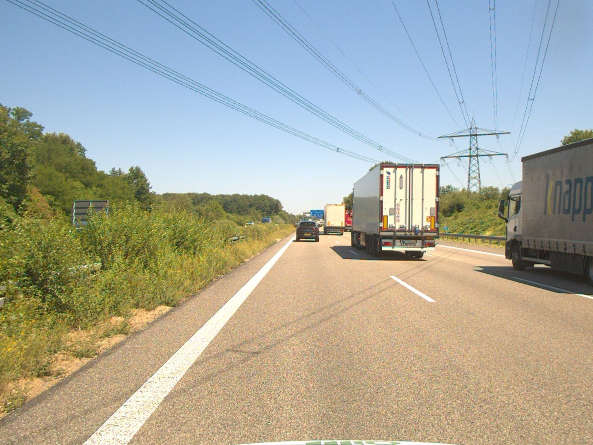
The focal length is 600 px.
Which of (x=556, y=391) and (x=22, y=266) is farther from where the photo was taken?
(x=22, y=266)

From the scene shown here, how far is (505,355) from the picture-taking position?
6.91m

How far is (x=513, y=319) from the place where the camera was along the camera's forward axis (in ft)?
32.1

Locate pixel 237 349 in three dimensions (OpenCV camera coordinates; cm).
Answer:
(-72, 147, 732)

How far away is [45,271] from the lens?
27.5ft

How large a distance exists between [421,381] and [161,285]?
272 inches

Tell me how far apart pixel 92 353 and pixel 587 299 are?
9.96 metres

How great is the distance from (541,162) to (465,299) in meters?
8.24

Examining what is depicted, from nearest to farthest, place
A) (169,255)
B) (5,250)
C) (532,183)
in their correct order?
(5,250)
(169,255)
(532,183)

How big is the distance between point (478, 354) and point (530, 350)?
2.28ft

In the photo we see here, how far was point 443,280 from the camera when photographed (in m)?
16.5

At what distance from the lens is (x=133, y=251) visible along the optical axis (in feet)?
39.9

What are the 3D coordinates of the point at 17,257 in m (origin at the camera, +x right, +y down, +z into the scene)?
(-3.59, 0.44, 7.88)

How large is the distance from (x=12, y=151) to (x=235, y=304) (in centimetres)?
4878

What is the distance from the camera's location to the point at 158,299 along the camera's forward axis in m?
10.8

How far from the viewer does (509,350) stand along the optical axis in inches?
282

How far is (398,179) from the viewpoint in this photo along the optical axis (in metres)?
24.6

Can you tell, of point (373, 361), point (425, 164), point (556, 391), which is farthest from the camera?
point (425, 164)

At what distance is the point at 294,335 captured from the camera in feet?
27.0

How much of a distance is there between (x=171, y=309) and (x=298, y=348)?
408 centimetres

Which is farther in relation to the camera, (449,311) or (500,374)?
(449,311)

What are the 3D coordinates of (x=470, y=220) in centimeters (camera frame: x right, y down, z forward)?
(1948, -26, 6624)

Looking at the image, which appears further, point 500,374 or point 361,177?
point 361,177
